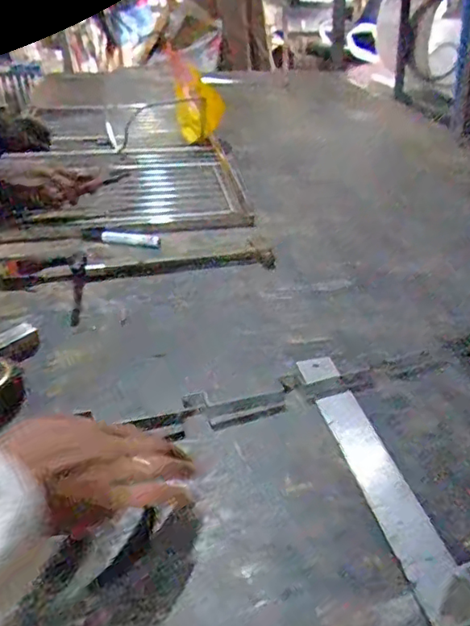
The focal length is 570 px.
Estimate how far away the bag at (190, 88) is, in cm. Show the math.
Opposite edges: (170, 46), (186, 142)
True size: about 24.5 cm
Size in pixels = sqrt((186 - 170)^2 + (142 - 46)^2) = 97 px
Distance = focal length * true size / size in pixels = 570 * 24.5 / 97 = 144.0 cm
